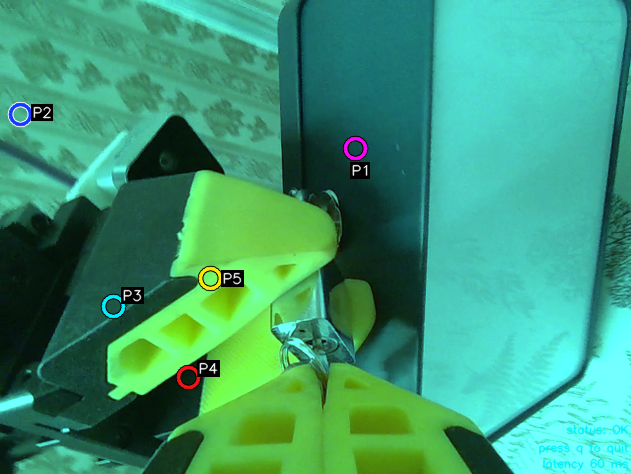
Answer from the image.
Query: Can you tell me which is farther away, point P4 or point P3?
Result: point P4
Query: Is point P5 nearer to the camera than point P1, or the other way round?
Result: point P5
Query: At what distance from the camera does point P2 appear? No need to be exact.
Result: approximately 55 cm
